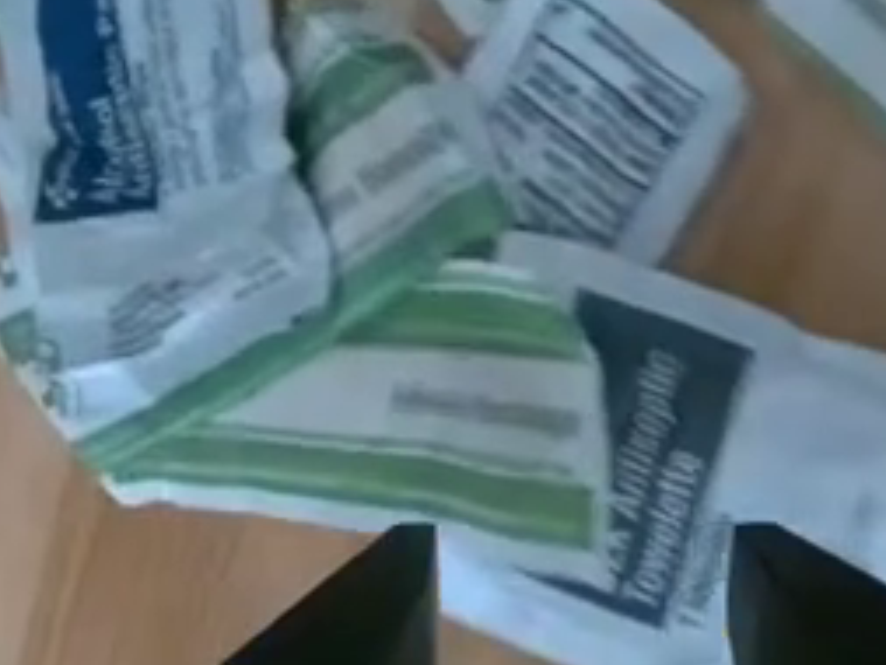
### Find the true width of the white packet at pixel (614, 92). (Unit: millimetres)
Maybe 30 millimetres.

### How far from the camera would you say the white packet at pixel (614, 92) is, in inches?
4.8 inches, roughly.

